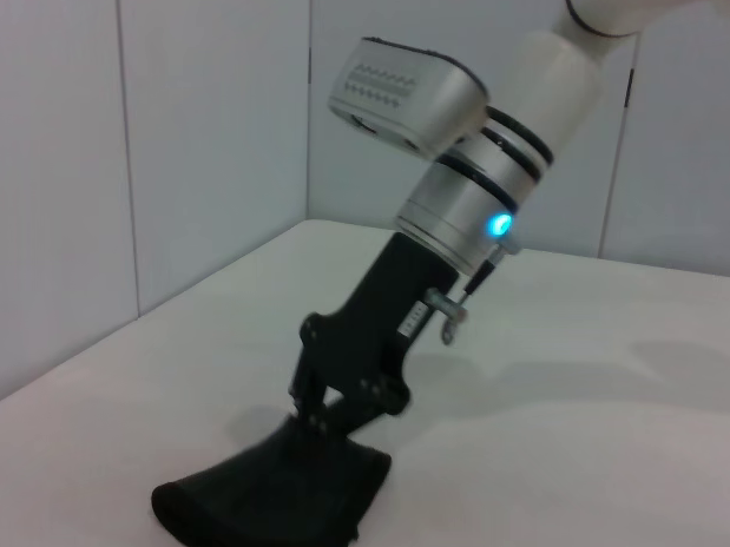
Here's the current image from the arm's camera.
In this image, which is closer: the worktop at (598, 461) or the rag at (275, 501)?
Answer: The rag.
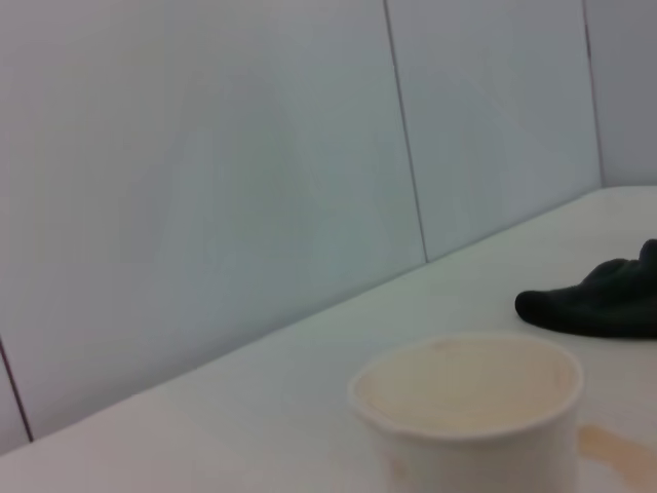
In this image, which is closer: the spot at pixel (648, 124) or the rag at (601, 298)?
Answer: The rag at (601, 298).
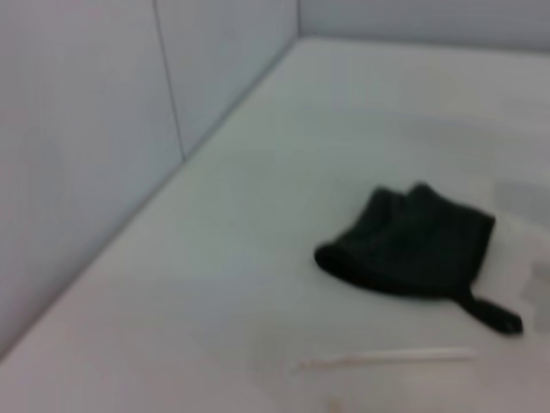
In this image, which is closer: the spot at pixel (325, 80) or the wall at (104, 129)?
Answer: The wall at (104, 129).
